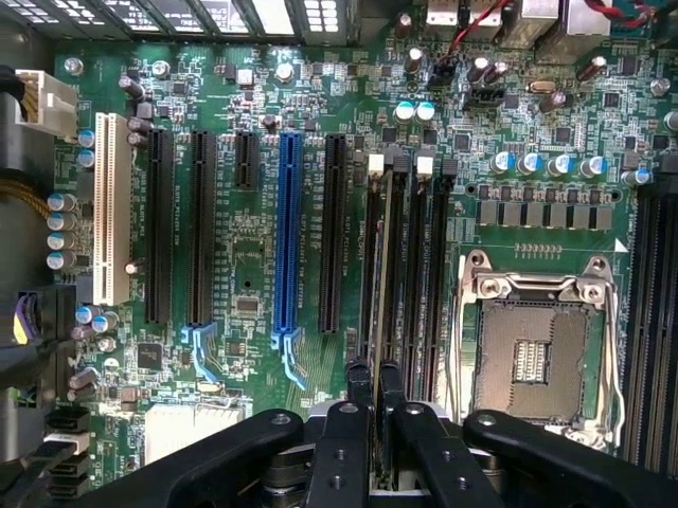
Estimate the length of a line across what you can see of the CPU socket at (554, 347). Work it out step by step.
Real size ≈ 7.4 cm
Edge pixels: (453, 342), (616, 350)
Size in the image = √((616 - 453)² + (350 - 342)²) = 163 px
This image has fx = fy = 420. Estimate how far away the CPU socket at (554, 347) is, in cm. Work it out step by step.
Depth = focal length × real size / size in the image = 420 × 7.4 / 163 = 19.1 cm
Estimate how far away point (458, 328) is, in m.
0.192
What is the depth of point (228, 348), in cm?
19.9
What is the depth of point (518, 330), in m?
0.193
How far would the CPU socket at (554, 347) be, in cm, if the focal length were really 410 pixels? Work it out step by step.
Depth = focal length × real size / size in the image = 410 × 7.4 / 163 = 18.6 cm
